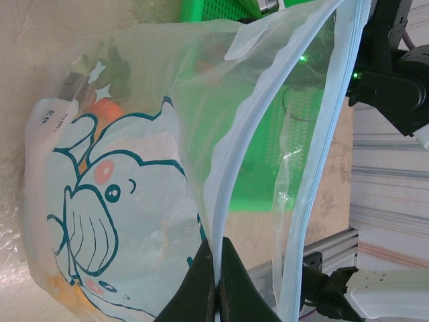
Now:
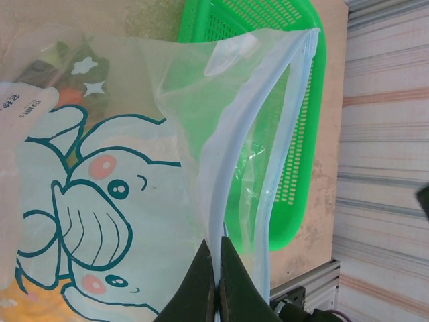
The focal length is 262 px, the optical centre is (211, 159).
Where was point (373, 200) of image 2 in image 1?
[391, 167]
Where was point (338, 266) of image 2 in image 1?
[356, 234]
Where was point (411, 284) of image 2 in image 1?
out of view
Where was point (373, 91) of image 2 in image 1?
hidden
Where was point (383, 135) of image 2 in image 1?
hidden
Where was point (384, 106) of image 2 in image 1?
hidden
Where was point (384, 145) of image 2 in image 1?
hidden
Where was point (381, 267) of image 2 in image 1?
[400, 233]
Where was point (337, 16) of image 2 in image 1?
out of view
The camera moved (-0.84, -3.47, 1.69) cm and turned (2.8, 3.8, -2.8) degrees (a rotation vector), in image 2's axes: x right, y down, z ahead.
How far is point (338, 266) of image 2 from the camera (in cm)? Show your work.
In image 1: (356, 234)
Lens distortion: small
Without the rotation = (356, 234) rotated by (-2.8, -3.8, 2.8) degrees = (332, 252)
Disparity in y = 252 − 266 = -14 px
Pixels from centre = 252 − 159 = 93 px
Depth = (focal length × move down − pixels from centre × move ahead) ÷ disparity = (262 × (-3.47) − 93 × 1.69) ÷ (-14) = (-909.14 − 157.17) ÷ (-14) = -1066.31 ÷ (-14) = 76.2 cm
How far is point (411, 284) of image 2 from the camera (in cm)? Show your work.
In image 1: out of view, so can't triangulate
Depth ≈ 64.0 cm
